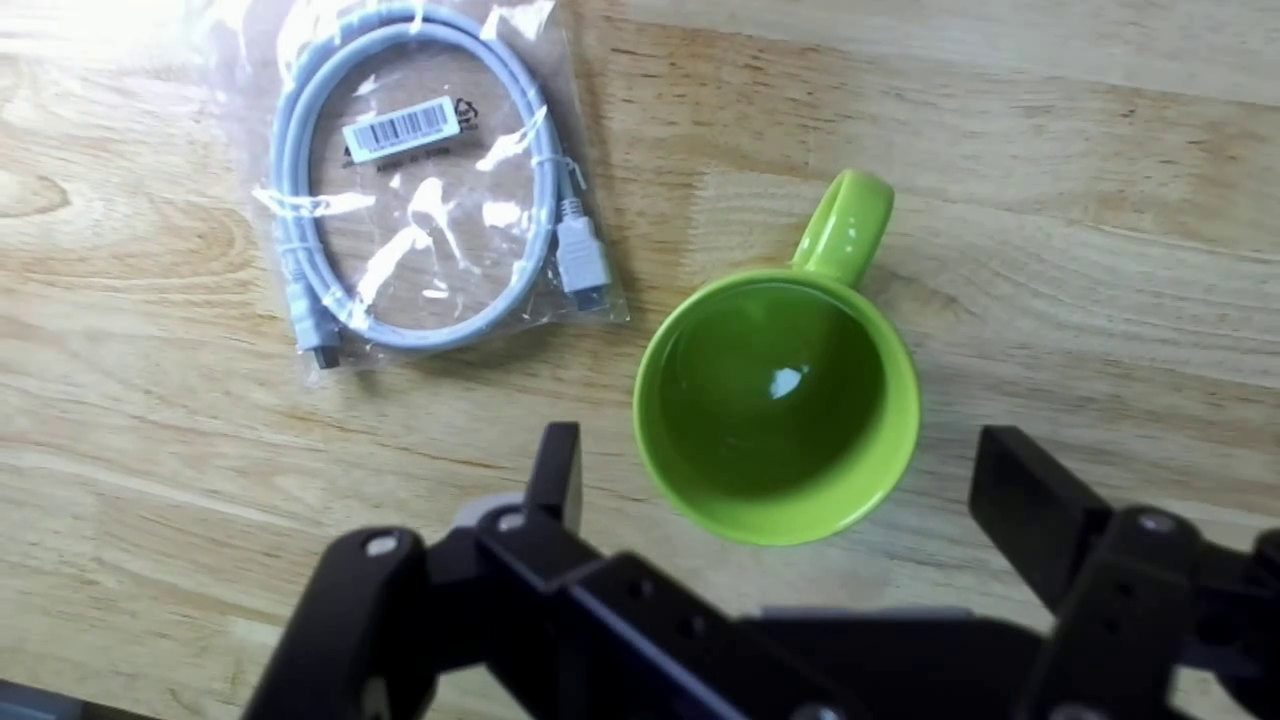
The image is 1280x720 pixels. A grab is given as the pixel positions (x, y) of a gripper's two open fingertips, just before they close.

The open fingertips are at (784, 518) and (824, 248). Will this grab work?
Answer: Yes

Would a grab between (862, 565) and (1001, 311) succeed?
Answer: No

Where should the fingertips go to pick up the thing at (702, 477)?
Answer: [[752, 508], [839, 260]]

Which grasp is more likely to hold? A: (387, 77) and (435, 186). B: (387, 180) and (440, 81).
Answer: A

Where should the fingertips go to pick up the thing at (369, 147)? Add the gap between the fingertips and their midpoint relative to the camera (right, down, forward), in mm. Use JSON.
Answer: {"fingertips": [[395, 88], [421, 177]], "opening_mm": 38, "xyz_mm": [-101, -99, 314]}

